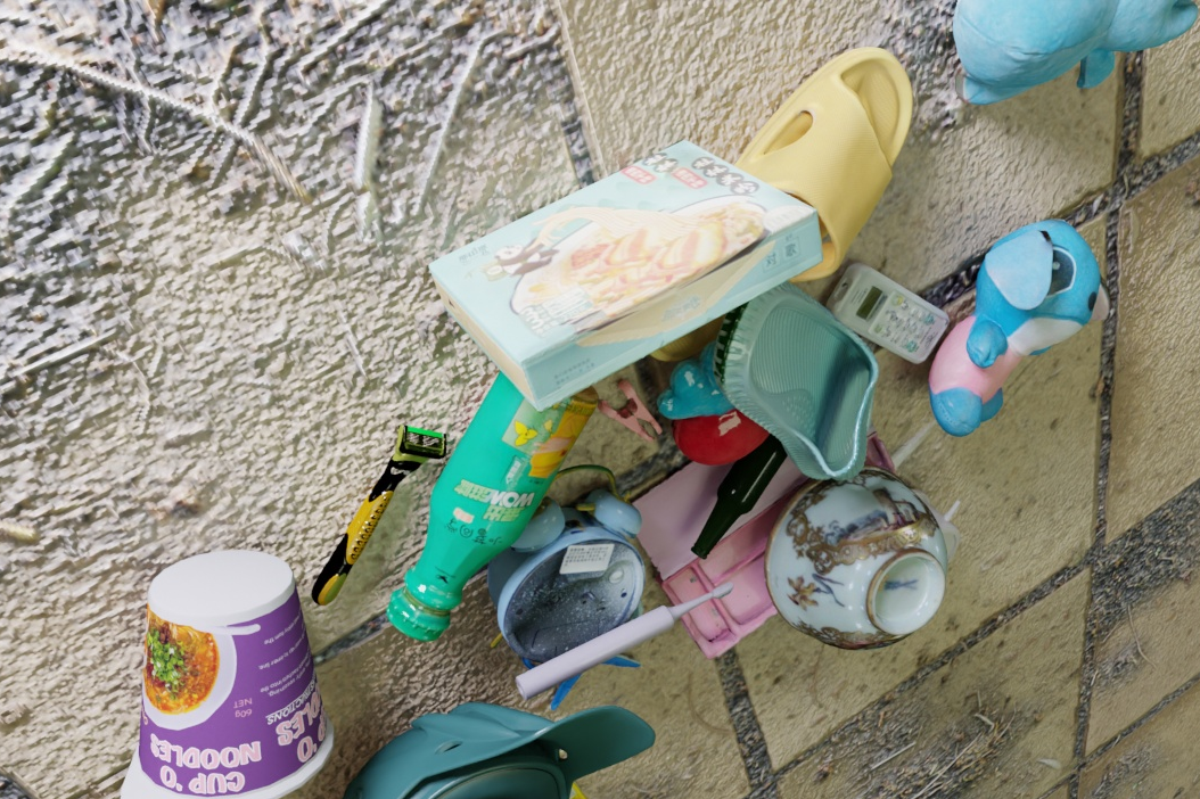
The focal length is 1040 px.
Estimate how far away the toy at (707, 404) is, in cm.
77.1
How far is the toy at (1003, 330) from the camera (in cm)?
89.2
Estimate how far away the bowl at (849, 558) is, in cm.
86.2
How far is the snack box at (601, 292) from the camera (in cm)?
62.3
